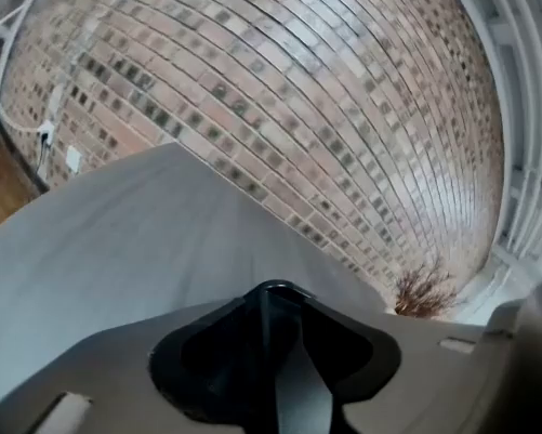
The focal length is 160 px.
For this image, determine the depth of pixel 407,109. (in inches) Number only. 18
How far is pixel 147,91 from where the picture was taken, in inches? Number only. 14
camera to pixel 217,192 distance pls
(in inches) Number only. 13
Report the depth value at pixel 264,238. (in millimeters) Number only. 328
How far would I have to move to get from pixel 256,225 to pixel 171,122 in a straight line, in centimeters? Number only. 44
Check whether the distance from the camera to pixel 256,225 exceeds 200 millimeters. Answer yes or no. Yes.
